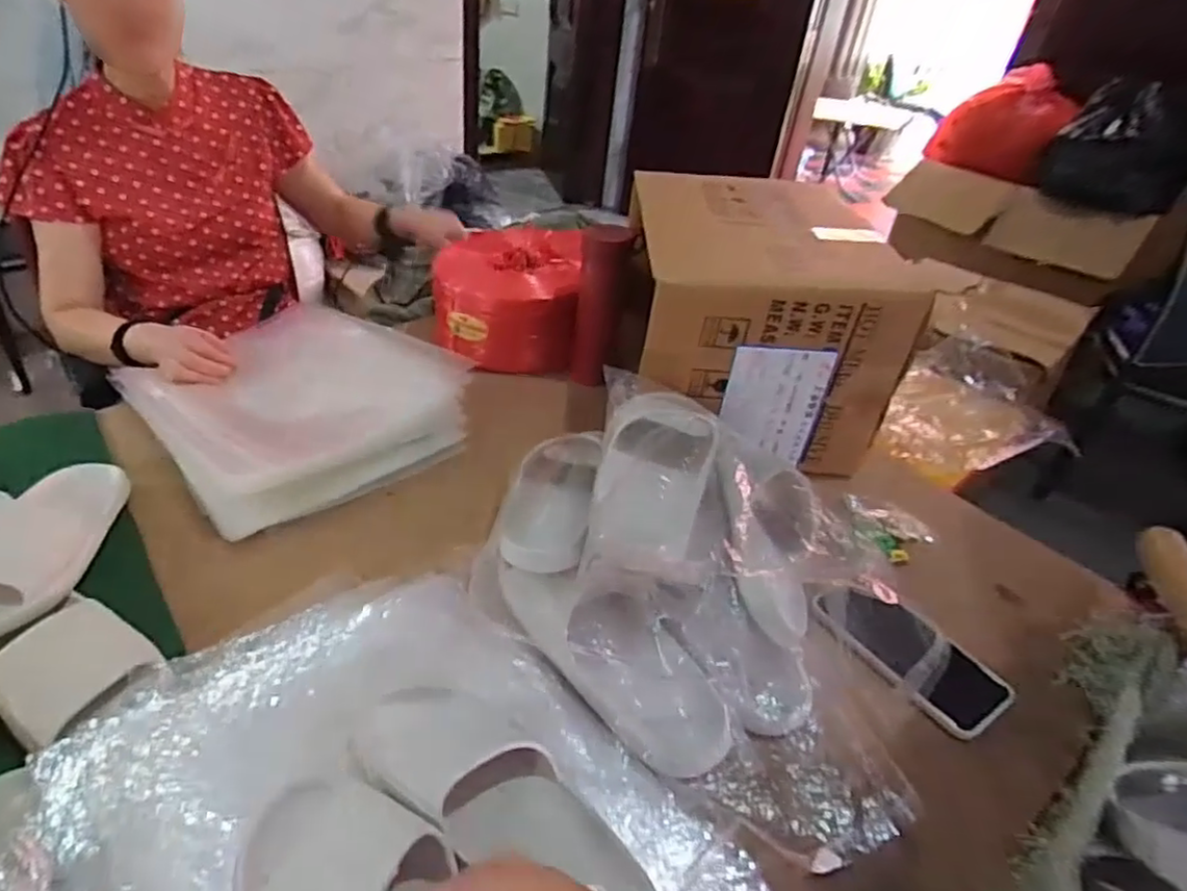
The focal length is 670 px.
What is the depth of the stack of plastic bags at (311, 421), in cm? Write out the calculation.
Edges: (180, 472), (468, 364)
Real size ≈ 39.9 cm
Apparent size = √((468 − 180)² + (472 − 364)²) = 308 px
Depth = focal length × real size / apparent size = 670 × 39.9 / 308 = 86.8 cm
